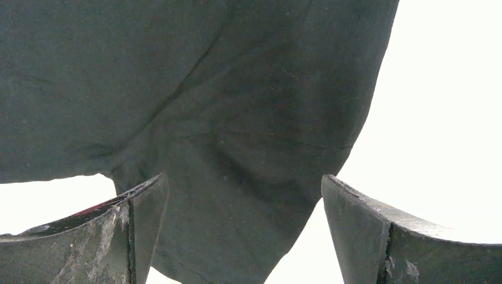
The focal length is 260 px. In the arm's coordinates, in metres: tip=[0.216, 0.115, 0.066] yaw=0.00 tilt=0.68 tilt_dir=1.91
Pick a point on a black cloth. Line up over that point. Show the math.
Black cloth: at (208, 91)
Going straight down, the gripper lands at: (264, 153)
Gap right in the image ≈ -0.045 m
Gap up in the image ≈ 0.048 m
Image right, in the arm's axes = (cos(yaw), sin(yaw)) = (cos(0.00), sin(0.00)) = (1.000, 0.000)
Image up, in the arm's axes = (-sin(yaw), cos(yaw)) = (0.000, 1.000)
Move = gap right · image right + gap up · image up = -0.045 · (1.000, 0.000) + 0.048 · (0.000, 1.000) = (-0.045, 0.048) m
Target = tip + move = (0.216, 0.115) + (-0.045, 0.048) = (0.171, 0.163) m
Length of the move = √((-0.045)² + 0.048²) = 0.066 m
Lined up before moving (within 0.02 m)? 0.066 ≥ 0.02, so no
